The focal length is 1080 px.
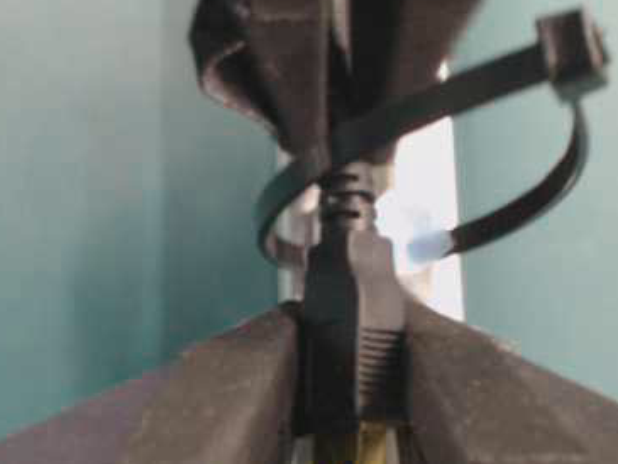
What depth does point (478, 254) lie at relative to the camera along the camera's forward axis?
21.1cm

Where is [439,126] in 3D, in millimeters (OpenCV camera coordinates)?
(22, -18, 181)

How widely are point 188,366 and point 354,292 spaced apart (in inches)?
1.35

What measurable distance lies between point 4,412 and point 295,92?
9.1cm

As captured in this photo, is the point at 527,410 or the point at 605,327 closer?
the point at 527,410

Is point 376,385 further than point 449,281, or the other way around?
point 449,281

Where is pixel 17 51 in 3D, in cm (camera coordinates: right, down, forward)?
(-5.7, -3.6, 21.5)

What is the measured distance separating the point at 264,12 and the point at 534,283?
9.9 centimetres

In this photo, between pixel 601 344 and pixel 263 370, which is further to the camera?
pixel 601 344

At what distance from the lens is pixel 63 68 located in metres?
0.214

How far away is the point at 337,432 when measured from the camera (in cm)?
13.6

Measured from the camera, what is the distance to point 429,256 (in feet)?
0.556

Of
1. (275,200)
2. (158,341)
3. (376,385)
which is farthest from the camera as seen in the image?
(158,341)

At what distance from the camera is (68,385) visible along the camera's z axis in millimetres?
197

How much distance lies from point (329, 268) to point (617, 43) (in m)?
0.110

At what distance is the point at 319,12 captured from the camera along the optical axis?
134mm

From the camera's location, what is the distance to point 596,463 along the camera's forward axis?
0.266 feet

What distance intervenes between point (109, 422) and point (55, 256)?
115 mm

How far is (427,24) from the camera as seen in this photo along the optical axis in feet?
0.449

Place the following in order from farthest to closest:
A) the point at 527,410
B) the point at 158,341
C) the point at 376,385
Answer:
1. the point at 158,341
2. the point at 376,385
3. the point at 527,410

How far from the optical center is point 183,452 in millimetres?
85

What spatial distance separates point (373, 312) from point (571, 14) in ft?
0.154

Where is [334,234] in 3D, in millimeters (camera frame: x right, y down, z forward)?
(4, 0, 152)
